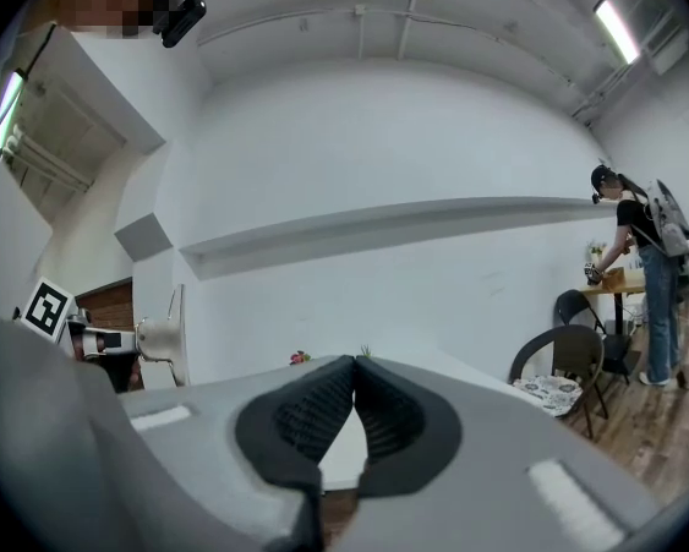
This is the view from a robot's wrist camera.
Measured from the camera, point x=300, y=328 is 89 cm away.
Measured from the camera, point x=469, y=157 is 83 cm away.
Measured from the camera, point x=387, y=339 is 88 cm away.
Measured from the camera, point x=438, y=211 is 94 cm away.
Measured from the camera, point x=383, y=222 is 95 cm away.
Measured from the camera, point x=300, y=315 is 90 cm away.
